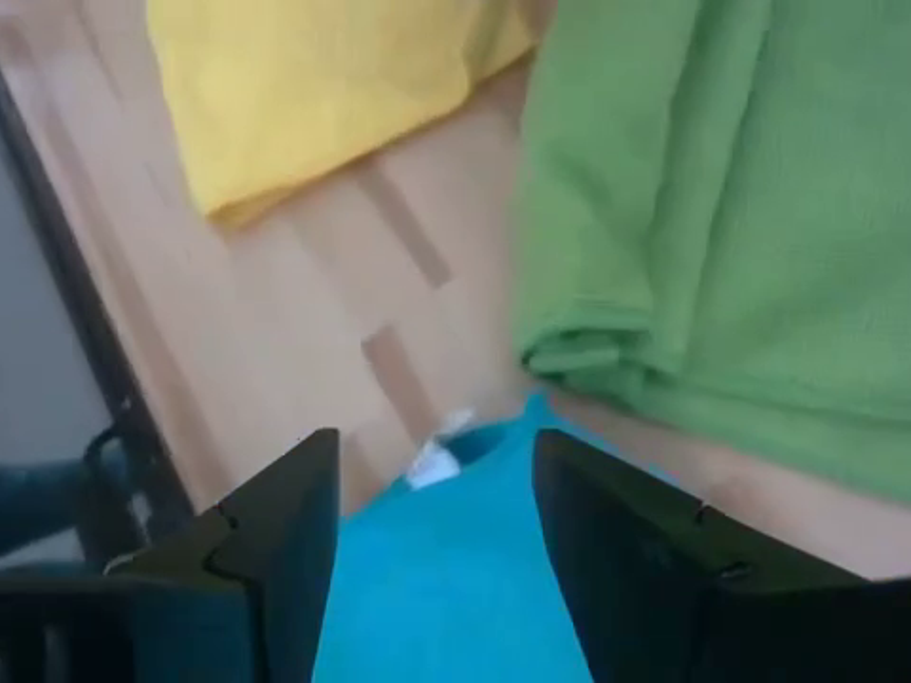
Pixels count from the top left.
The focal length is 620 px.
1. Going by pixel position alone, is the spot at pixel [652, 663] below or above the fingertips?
below
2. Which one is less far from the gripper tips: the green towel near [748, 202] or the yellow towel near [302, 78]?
green towel
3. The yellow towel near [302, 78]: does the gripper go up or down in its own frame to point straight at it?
up
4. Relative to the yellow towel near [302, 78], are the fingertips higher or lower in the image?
lower
